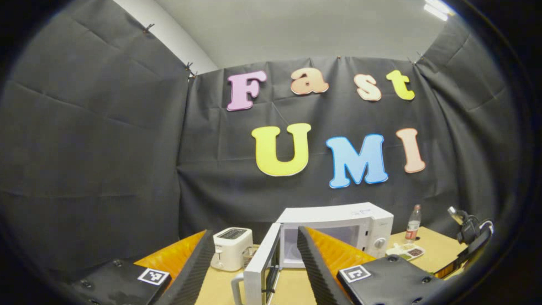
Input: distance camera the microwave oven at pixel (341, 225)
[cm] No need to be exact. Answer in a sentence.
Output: The estimated depth of the microwave oven at pixel (341, 225) from the camera is 53 cm.
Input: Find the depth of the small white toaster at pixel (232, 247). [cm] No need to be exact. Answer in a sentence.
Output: The z-distance from the camera to the small white toaster at pixel (232, 247) is 56 cm.
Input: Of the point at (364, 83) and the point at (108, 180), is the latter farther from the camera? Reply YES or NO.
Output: NO
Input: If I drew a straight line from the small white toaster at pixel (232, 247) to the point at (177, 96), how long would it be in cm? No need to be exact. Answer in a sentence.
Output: In the real scene, the small white toaster at pixel (232, 247) and the point at (177, 96) are separated by 114 cm, point to point.
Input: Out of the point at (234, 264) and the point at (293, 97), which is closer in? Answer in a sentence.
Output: In this photo, of the point at (234, 264) and the point at (293, 97), the one closer to the camera is the point at (234, 264).
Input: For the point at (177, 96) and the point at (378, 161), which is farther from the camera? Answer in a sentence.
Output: Seen from the camera, of the point at (177, 96) and the point at (378, 161) the further one is the point at (177, 96).
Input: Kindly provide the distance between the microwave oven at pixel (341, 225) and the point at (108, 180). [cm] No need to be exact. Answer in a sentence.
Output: The estimated distance from the point at (108, 180) to the microwave oven at pixel (341, 225) is 98 cm.
